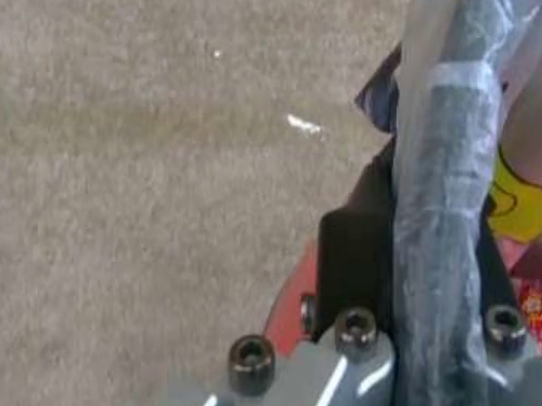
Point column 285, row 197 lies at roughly 19 in from the camera.
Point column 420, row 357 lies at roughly 4 in from the camera.
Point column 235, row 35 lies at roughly 22 in from the camera.
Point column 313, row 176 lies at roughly 20 in from the camera.
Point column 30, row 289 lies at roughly 17 in from the camera.
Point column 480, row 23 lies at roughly 4 in from the camera.
